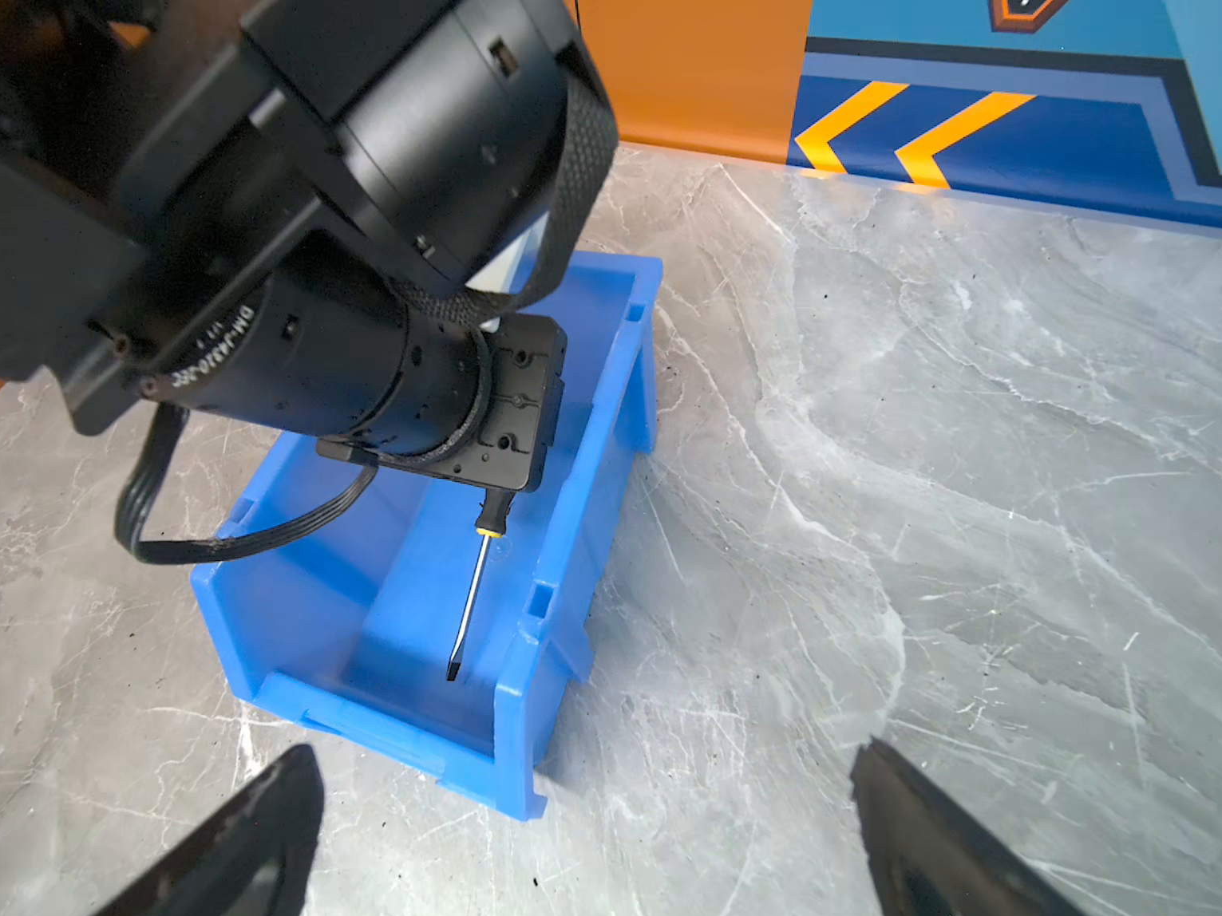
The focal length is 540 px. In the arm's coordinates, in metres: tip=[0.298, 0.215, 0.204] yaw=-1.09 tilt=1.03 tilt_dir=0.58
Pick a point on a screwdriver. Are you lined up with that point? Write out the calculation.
Screwdriver: at (490, 507)
Where the gripper would land if lowered vertically: (649, 801)
Error right in the picture: about -0.059 m
Error up in the picture: about 0.105 m
Picture right, in the arm's axes = (cos(yaw), sin(yaw)) = (cos(-1.09), sin(-1.09)) = (0.462, -0.887)
Picture up, in the arm's axes = (-sin(yaw), cos(yaw)) = (0.887, 0.462)
Move = error right * picture right + error up * picture up = -0.059 * (0.462, -0.887) + 0.105 * (0.887, 0.462) = (0.066, 0.101) m
Goal = tip + move = (0.298, 0.215) + (0.066, 0.101) = (0.364, 0.316) m
Length of the move = sqrt(0.066^2 + 0.101^2) = 0.121 m
Lined up (within 0.02 m)? 0.121 >= 0.02, so no
